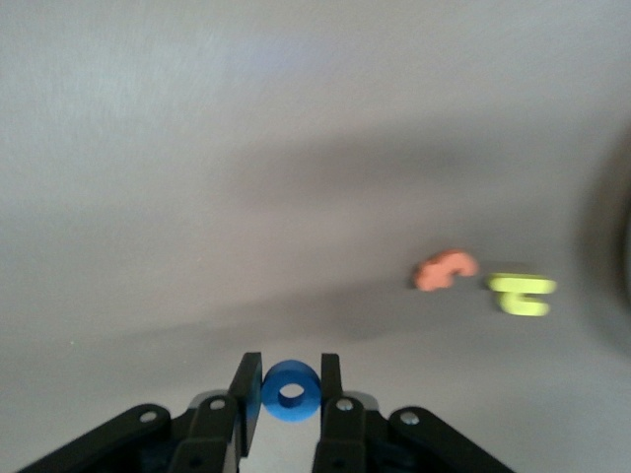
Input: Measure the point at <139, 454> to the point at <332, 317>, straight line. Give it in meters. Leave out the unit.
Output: 0.134
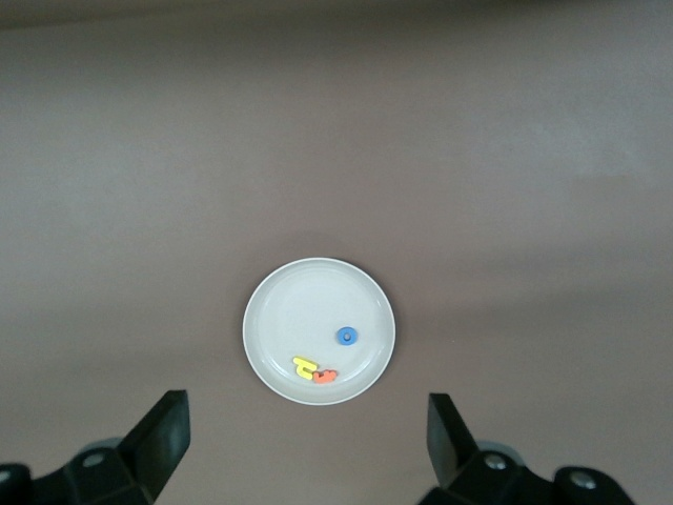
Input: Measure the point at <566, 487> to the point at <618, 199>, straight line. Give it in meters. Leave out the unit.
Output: 0.554
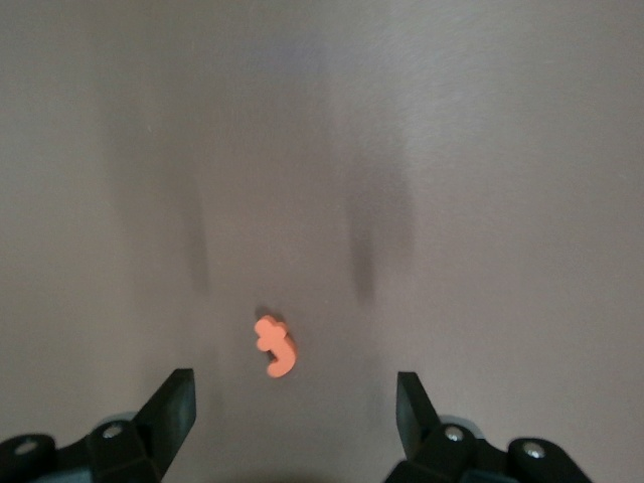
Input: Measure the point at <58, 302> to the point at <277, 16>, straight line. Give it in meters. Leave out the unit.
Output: 0.192
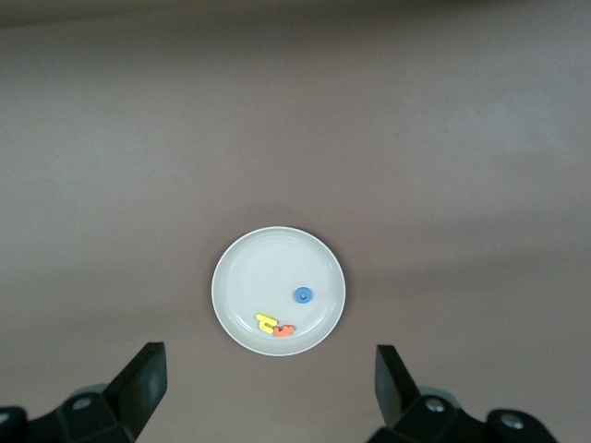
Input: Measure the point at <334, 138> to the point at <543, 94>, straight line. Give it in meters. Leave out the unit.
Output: 0.312
